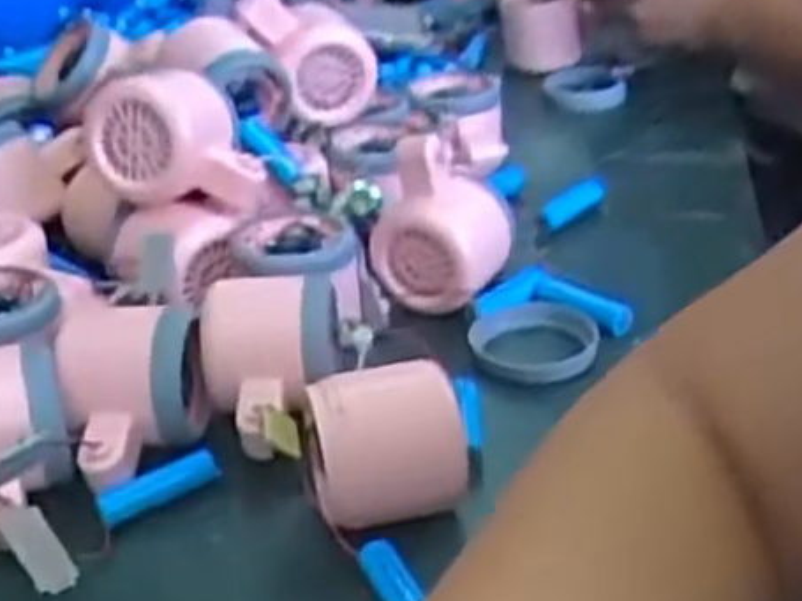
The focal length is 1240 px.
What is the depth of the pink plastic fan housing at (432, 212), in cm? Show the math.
Edges: (436, 132), (436, 315)
Actual size ≈ 9.0 cm
Size in the image = 315 - 132 = 183 px
Distance = focal length * actual size / size in the image = 1240 * 9.0 / 183 = 61.0 cm
